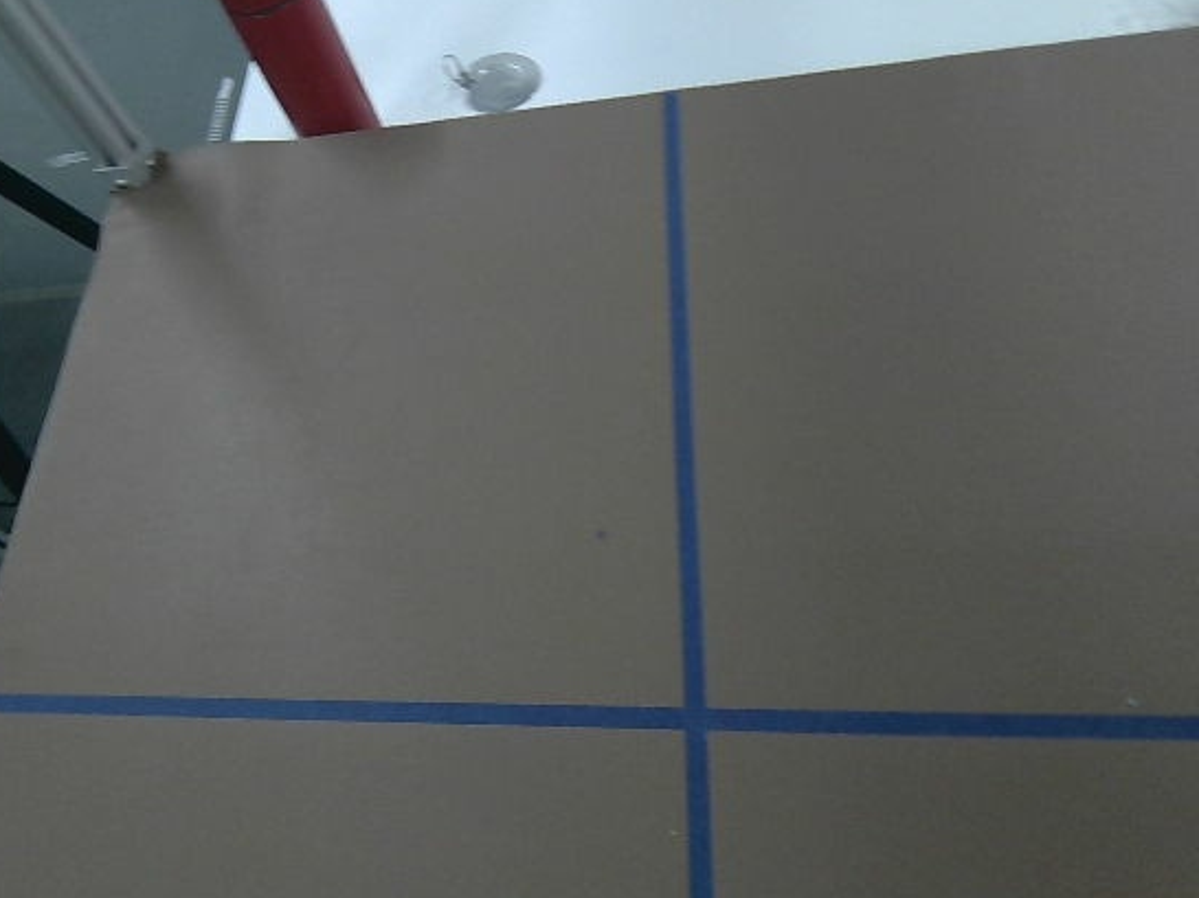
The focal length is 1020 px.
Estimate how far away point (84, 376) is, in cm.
64.7
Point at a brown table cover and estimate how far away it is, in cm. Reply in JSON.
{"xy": [367, 438], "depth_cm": 57.8}
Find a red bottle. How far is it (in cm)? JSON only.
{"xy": [295, 38], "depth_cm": 65.8}
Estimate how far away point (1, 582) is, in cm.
58.7
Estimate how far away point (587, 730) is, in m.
0.472
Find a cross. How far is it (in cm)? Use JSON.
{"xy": [695, 721], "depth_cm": 46.3}
